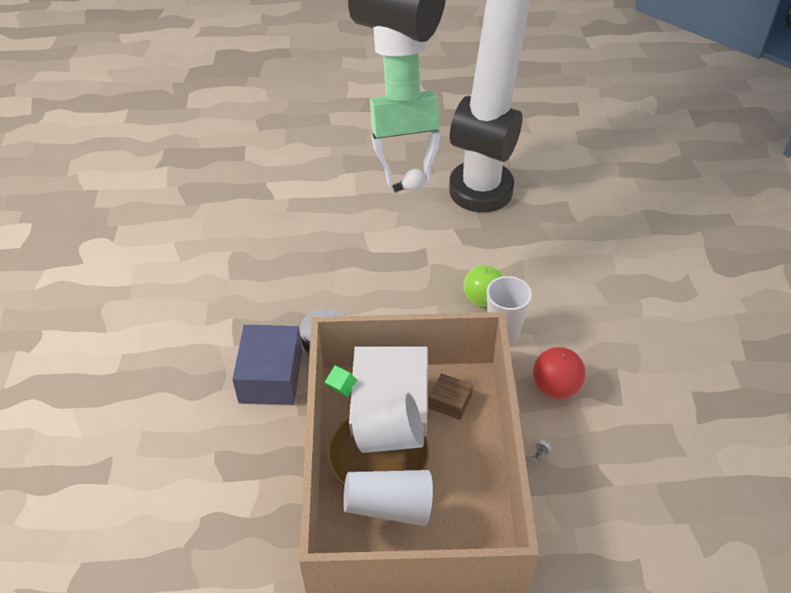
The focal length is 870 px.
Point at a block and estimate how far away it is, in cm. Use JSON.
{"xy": [450, 396], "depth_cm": 136.0}
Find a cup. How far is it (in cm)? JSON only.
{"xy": [390, 495], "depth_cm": 116.3}
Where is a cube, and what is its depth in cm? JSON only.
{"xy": [341, 381], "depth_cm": 128.6}
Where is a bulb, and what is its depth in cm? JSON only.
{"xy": [411, 181], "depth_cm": 132.9}
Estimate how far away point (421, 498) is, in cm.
116.5
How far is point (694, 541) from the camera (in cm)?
123.3
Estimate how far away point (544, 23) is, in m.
2.12
